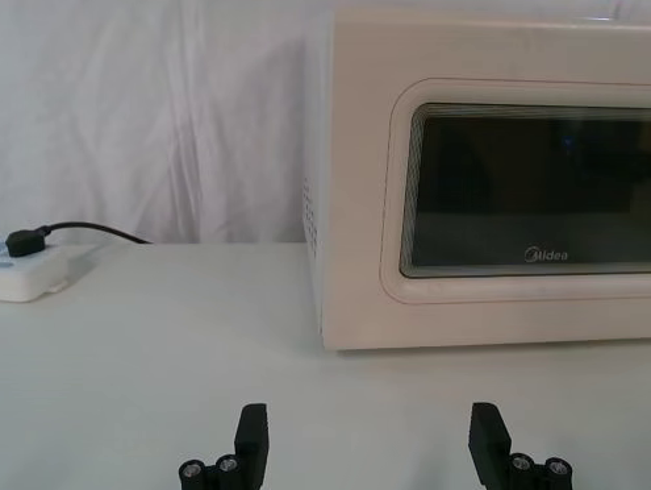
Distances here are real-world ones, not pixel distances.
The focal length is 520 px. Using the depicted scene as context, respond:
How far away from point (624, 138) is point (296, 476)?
307 millimetres

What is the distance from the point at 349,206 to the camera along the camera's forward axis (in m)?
0.344

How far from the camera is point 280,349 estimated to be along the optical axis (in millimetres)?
417

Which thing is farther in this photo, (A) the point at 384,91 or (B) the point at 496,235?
(B) the point at 496,235

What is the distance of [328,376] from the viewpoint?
1.264 feet

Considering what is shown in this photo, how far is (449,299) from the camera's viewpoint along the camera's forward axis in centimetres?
38.2

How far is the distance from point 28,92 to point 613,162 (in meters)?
0.613

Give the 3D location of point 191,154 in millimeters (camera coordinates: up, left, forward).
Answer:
(112, 166, 651)

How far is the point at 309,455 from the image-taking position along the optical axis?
31.2cm

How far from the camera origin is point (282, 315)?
0.468 metres

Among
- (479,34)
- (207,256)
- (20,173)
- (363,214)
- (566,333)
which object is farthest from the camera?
(20,173)

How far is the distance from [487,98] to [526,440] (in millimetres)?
217

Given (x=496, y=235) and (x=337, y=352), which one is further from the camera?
(x=337, y=352)

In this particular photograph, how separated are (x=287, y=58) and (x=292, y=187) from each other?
15.9 cm

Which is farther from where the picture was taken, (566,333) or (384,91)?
(566,333)

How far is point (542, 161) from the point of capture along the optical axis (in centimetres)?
35.2

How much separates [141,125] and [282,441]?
1.480 ft

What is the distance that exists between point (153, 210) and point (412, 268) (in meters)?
0.416

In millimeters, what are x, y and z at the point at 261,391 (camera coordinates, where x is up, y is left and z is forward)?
(-103, 45, 369)

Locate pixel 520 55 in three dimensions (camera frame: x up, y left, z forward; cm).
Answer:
(11.7, -12.0, 31.6)

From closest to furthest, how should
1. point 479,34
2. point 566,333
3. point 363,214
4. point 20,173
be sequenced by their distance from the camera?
point 479,34
point 363,214
point 566,333
point 20,173

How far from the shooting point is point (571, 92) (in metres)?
0.330

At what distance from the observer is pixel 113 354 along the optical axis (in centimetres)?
40.7
